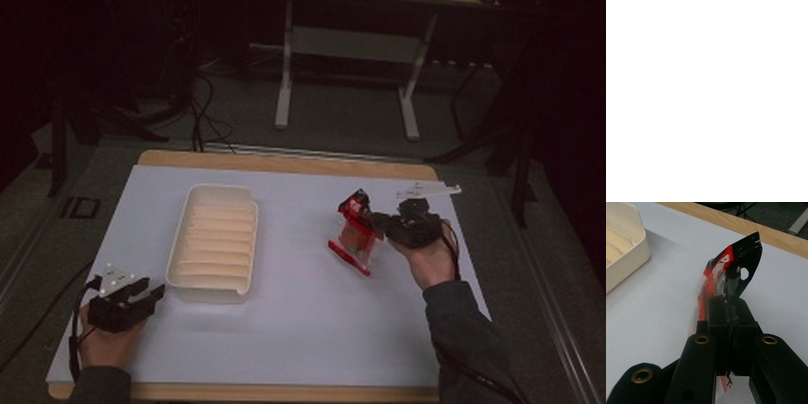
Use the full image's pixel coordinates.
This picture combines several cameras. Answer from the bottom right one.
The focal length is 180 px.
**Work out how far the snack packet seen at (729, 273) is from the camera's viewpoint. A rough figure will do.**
The camera is 126 mm from the snack packet seen at (729, 273).

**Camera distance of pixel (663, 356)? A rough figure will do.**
Around 247 mm.

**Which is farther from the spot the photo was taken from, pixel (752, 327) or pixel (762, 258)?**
The farther one is pixel (762, 258).

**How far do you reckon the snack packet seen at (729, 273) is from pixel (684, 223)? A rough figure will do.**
336 mm or so.

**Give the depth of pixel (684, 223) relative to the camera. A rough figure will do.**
I'd say 414 mm.

